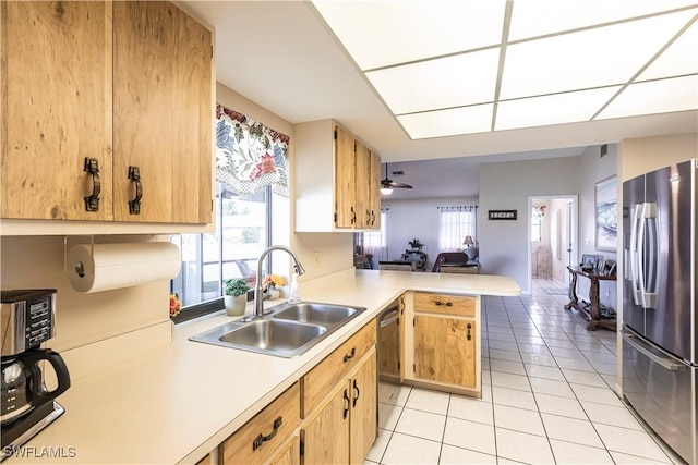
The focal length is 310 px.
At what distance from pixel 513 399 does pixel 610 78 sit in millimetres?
2217

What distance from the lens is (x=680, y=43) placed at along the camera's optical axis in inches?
51.1

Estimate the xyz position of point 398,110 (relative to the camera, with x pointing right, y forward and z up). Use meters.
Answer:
(0.33, 2.03, 0.80)

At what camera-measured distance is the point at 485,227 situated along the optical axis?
21.0ft

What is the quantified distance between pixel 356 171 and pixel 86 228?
202 centimetres

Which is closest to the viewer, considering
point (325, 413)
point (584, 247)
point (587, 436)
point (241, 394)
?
point (241, 394)

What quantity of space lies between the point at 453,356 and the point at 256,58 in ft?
7.84

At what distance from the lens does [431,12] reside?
1.12 meters

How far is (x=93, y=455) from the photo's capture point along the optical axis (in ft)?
2.17

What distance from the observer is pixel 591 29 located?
122 centimetres

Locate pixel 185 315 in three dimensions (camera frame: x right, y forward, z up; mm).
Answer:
(-849, 1612, -432)

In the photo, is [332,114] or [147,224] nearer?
[147,224]

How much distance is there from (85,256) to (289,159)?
1525 millimetres

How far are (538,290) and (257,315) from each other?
6885mm

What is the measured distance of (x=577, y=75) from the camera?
1565mm

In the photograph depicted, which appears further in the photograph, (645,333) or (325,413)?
(645,333)

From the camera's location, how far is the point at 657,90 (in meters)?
1.71

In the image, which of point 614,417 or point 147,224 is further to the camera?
point 614,417

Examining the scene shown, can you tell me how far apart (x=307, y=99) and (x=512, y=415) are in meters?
2.53

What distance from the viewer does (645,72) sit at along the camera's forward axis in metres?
1.52

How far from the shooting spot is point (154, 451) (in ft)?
2.21

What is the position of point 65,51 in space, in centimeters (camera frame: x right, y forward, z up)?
(-67, 73, 43)

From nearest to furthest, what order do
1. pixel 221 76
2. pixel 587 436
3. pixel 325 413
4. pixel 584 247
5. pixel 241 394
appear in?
pixel 241 394, pixel 325 413, pixel 221 76, pixel 587 436, pixel 584 247
